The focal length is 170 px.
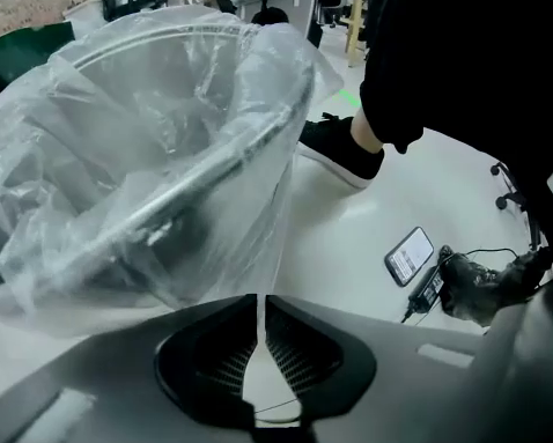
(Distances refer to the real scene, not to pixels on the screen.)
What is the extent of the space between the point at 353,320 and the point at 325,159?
0.417 m

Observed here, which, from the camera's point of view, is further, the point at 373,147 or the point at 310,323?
the point at 373,147

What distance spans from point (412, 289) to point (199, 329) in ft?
1.548

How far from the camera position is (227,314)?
0.078 m

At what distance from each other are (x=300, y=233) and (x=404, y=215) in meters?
0.313

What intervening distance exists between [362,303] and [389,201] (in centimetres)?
28.2

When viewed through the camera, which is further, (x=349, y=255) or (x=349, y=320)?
(x=349, y=255)

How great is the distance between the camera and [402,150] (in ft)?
0.973

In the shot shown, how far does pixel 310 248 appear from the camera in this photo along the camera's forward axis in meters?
0.359

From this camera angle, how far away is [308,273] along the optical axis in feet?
1.104

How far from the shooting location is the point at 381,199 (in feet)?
1.442

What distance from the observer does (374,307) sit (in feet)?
1.066

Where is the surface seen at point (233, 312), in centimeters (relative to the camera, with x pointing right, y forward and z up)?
(-2.1, 8.0, -4.6)

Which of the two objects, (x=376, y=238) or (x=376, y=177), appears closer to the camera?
(x=376, y=238)

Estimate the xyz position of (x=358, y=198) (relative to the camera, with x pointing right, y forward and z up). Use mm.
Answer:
(208, 427, 57)

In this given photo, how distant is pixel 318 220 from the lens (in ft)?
1.266

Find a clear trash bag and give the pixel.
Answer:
(150,155)

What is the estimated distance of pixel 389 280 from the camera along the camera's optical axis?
1.161ft
